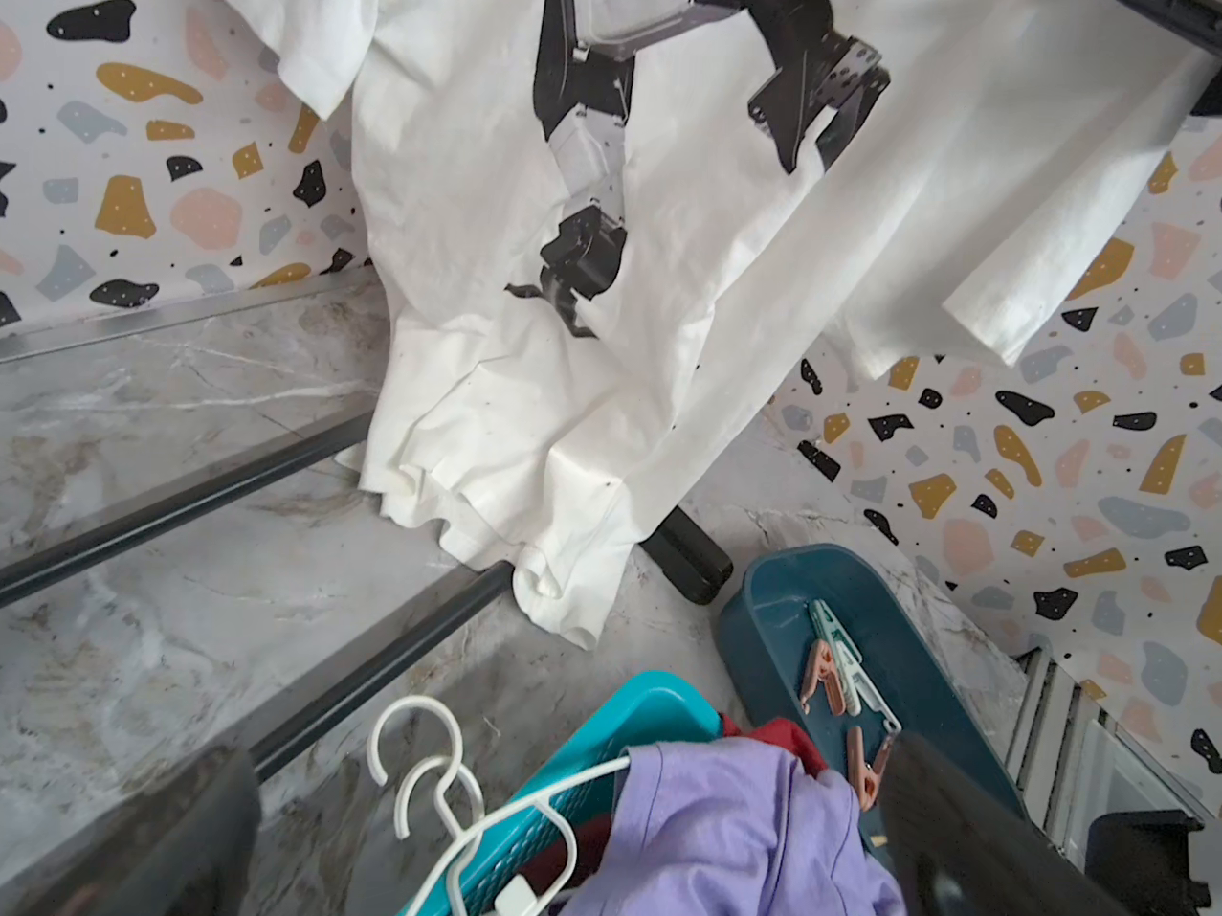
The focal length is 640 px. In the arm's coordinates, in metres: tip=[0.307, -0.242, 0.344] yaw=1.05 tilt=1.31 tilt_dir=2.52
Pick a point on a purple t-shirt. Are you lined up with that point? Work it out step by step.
Purple t-shirt: at (736, 869)
Spot straight below the gripper: below the image
Offset right in the image ≈ 0.162 m
Offset up in the image ≈ 0.049 m
Image right, in the arm's axes = (cos(yaw), sin(yaw)) = (cos(1.05), sin(1.05)) = (0.498, 0.867)
Image up, in the arm's axes = (-sin(yaw), cos(yaw)) = (-0.867, 0.498)
Move = offset right × image right + offset up × image up = 0.162 × (0.498, 0.867) + 0.049 × (-0.867, 0.498) = (0.038, 0.165) m
Target = tip + move = (0.307, -0.242) + (0.038, 0.165) = (0.345, -0.077) m
Length of the move = √(0.038² + 0.165²) = 0.169 m
Lined up (within 0.02 m)? 0.169 ≥ 0.02, so no
